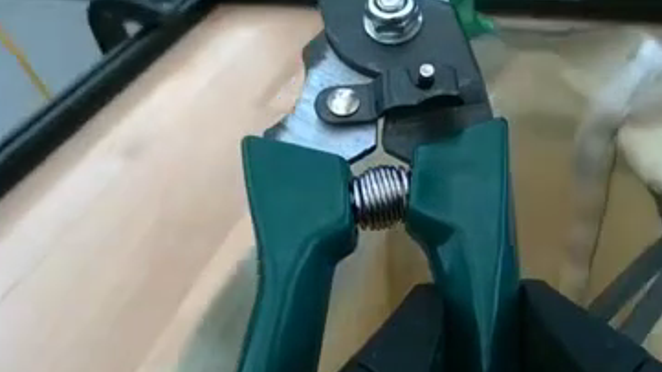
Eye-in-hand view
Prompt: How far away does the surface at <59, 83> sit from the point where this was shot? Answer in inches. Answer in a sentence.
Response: The camera sees the surface at <59, 83> at a depth of 97.8 in.

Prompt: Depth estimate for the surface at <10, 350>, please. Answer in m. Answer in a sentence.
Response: The distance between the lens and the surface at <10, 350> is 0.304 m.

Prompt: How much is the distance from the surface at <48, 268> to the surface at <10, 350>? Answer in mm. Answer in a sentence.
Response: distance from the surface at <48, 268> to the surface at <10, 350> is roughly 52 mm

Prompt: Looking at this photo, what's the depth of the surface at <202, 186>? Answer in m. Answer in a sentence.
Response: The camera sees the surface at <202, 186> at a depth of 0.376 m.

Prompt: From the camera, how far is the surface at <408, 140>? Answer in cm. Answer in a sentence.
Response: Relative to the camera, the surface at <408, 140> sits at a depth of 11.1 cm.

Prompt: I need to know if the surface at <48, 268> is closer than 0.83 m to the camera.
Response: yes

